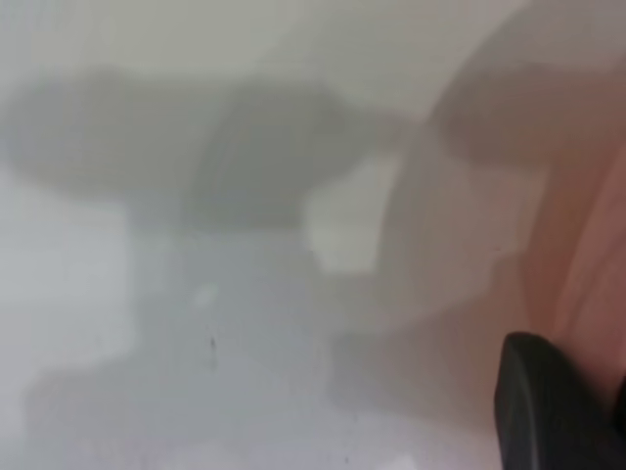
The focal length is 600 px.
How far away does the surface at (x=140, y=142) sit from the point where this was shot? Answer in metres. It's 0.154 m away.
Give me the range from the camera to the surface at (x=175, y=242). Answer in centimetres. 15.9 cm from the camera.
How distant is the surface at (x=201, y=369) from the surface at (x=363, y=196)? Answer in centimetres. Roughly 6.5 cm.
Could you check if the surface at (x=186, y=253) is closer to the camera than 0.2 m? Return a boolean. true
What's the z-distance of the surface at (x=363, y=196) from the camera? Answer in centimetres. Roughly 16.6 cm from the viewpoint.
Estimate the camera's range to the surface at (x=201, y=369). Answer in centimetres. Maybe 16.3 cm.
